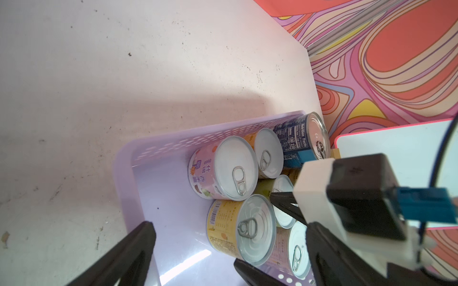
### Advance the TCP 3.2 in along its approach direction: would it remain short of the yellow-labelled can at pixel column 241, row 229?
no

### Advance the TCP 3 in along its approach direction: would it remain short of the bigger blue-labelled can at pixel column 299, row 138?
yes

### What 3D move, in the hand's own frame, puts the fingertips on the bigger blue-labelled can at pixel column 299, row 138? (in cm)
The gripper should go 11.0 cm right, 2.3 cm down and 16.2 cm forward.

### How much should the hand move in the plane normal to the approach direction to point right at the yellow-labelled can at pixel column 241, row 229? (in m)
In the gripper frame, pointing the fingers straight at the yellow-labelled can at pixel column 241, row 229 calls for a shift of 0.014 m right and 0.083 m down.

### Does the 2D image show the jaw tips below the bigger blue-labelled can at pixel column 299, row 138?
Yes.

